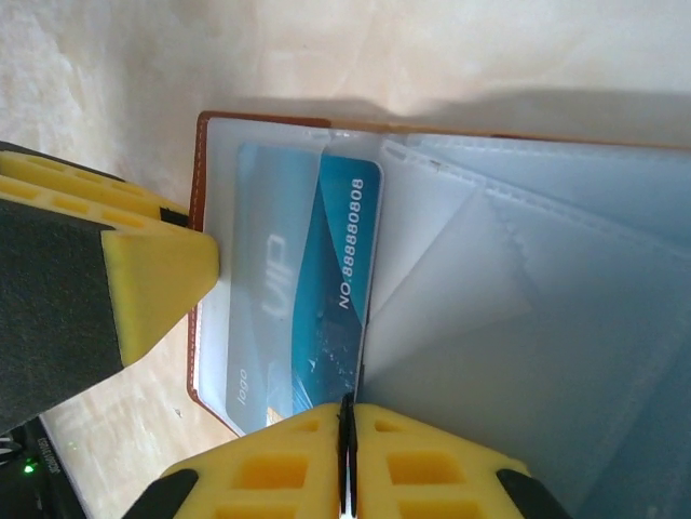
1. is the surface at (x=192, y=164) behind the surface at (x=632, y=199) depth-wise
Return a boolean.
true
2. Estimate the real-world distance between the surface at (x=632, y=199) and the surface at (x=278, y=89). I need it in meters.
0.090m
3. Tell me the distance between the camera and the surface at (x=278, y=89). I need it in meters.
0.115m
